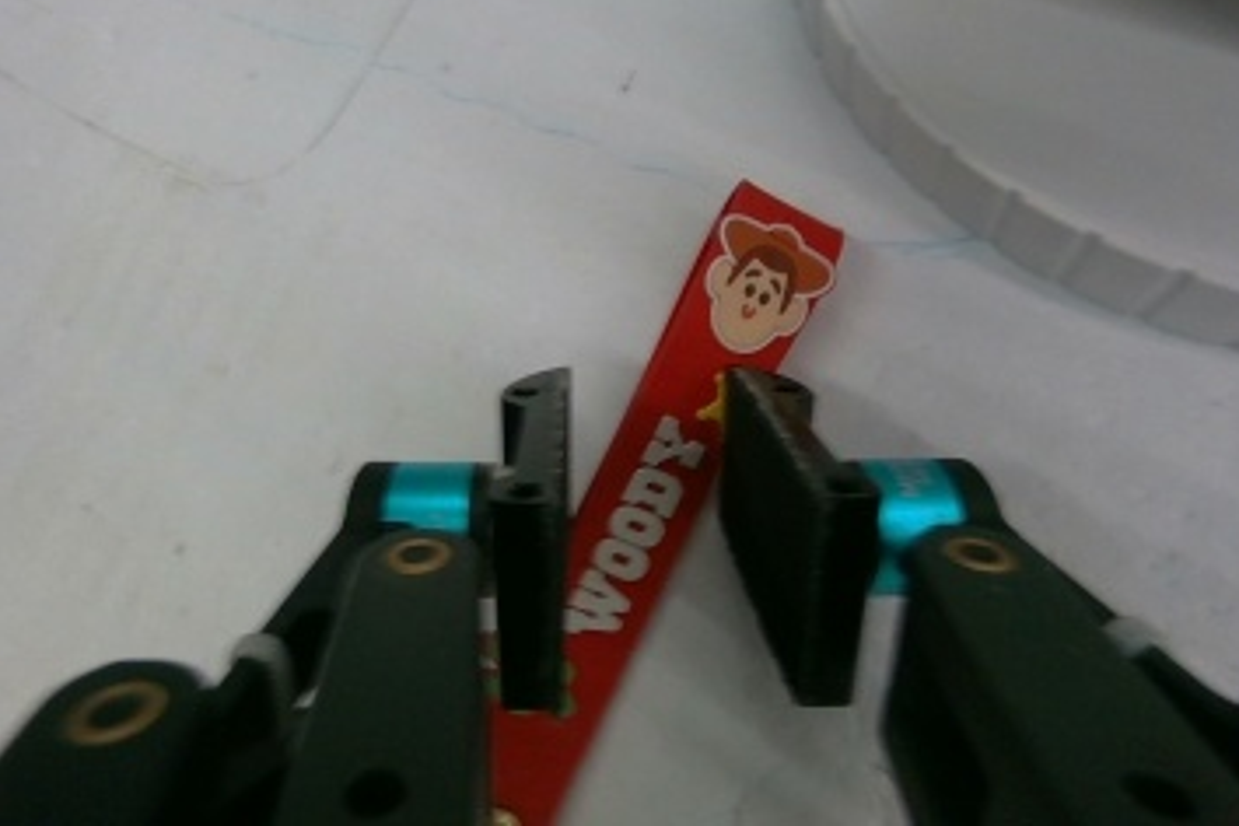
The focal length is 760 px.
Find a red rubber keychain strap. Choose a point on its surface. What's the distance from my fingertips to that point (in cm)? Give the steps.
Where the fingertips would meet: pixel (630, 449), depth ≈ 11.2 cm
Red rubber keychain strap: pixel (764, 271), depth ≈ 11.0 cm
Ahead = object depth − fingertip depth = 11.0 − 11.2 = -0.2 cm
Right of the fingertips ≈ 1.9 cm
Down from the fingertips ≈ -2.6 cm
Straight-line distance = √(ahead² + right² + down²) = √((-0.2)² + 1.9² + (-2.6)²) = 3.2 cm
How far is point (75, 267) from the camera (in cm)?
16.9
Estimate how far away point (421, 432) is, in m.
0.130
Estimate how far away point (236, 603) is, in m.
0.135
